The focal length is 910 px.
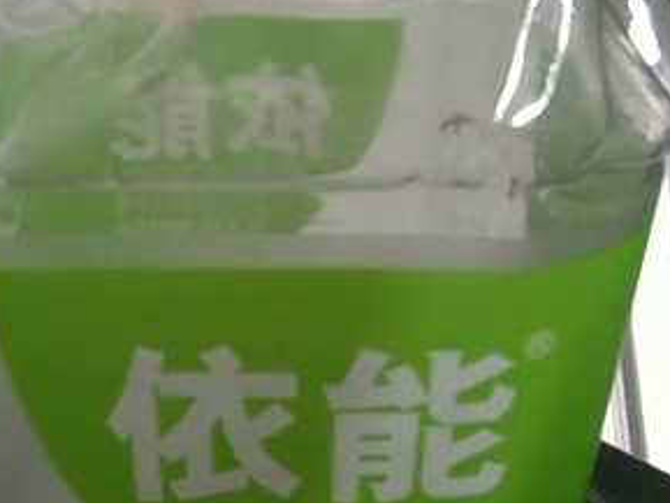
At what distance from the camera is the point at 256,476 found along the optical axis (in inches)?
2.30

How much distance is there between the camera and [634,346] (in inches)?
13.00

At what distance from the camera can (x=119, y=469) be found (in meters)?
0.058

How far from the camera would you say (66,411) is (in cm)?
5.7

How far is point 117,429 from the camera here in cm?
5.7

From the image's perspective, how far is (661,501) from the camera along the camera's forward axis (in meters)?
0.085

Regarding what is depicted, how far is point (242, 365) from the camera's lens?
0.055 m

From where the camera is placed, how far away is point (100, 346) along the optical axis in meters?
0.054
